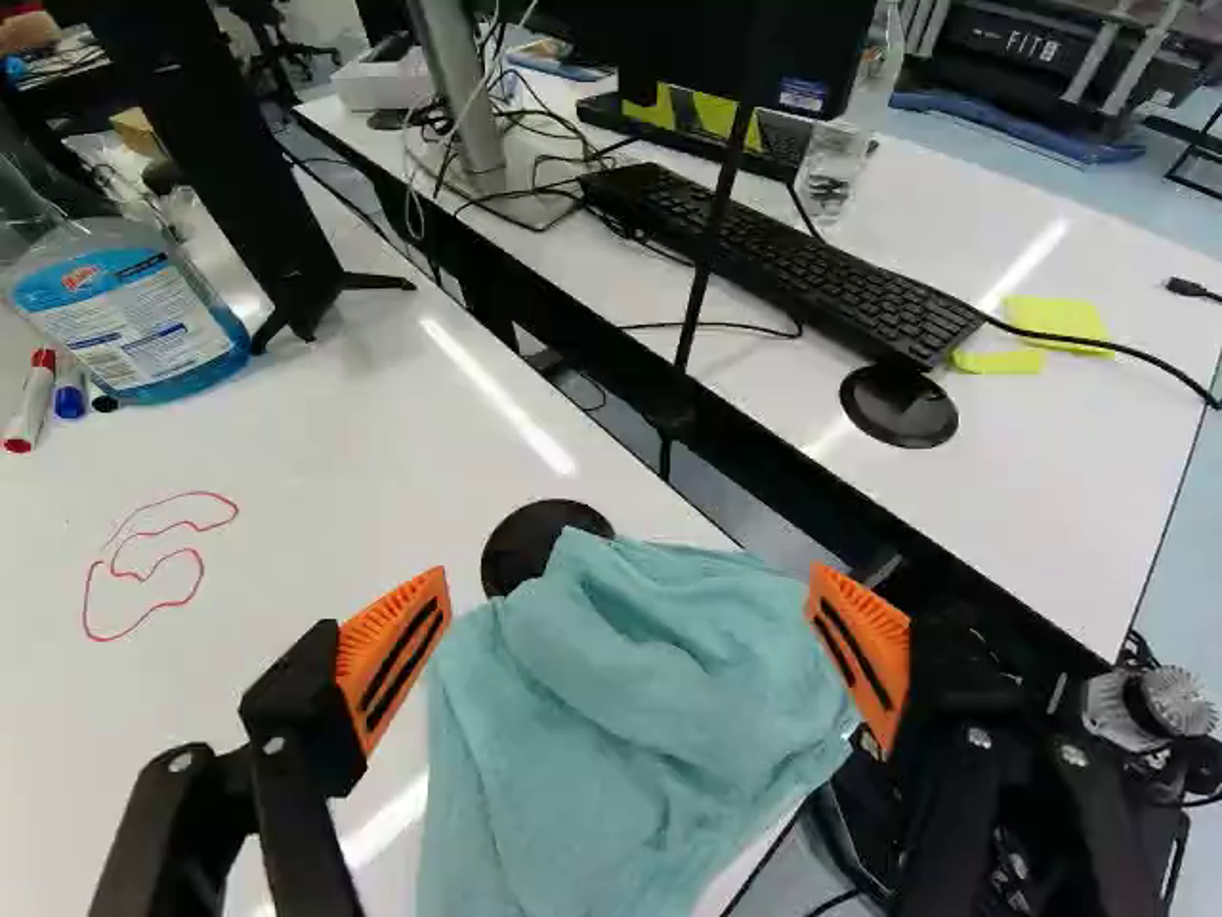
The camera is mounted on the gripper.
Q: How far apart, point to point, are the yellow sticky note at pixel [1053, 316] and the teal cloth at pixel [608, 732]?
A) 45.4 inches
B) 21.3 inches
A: B
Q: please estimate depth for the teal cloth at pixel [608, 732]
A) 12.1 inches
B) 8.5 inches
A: B
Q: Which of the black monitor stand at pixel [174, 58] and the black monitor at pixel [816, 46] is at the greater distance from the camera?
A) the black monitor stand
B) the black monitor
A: B
